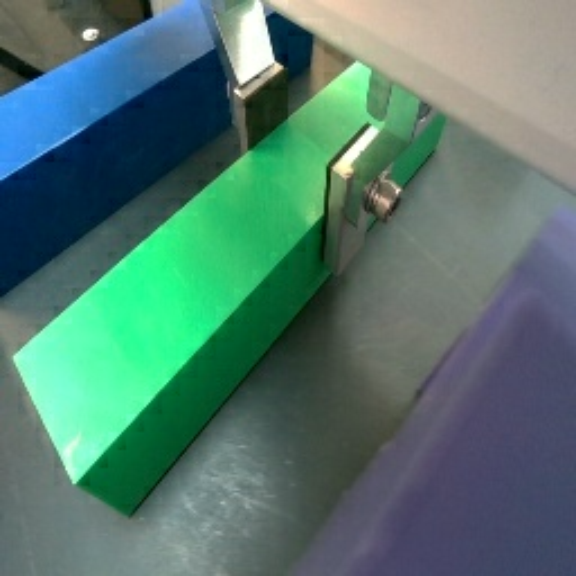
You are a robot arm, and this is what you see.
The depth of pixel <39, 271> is 154mm.
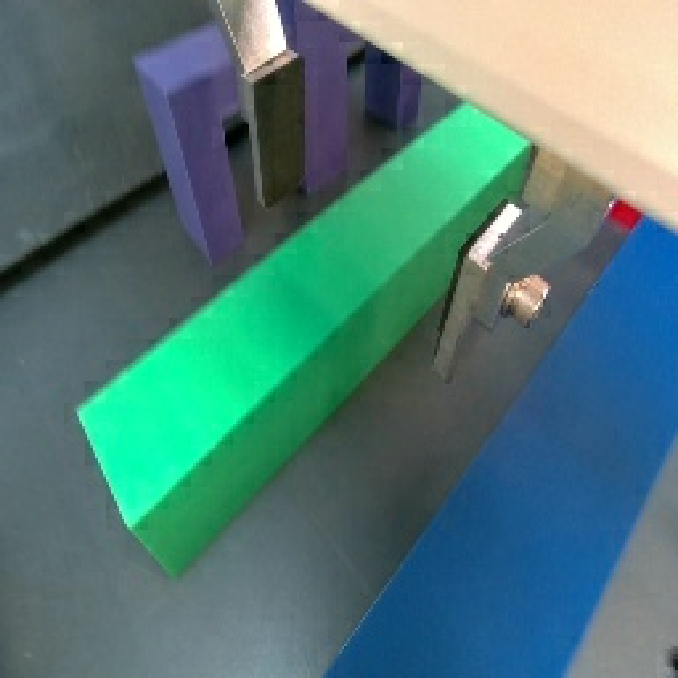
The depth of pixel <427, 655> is 92mm.
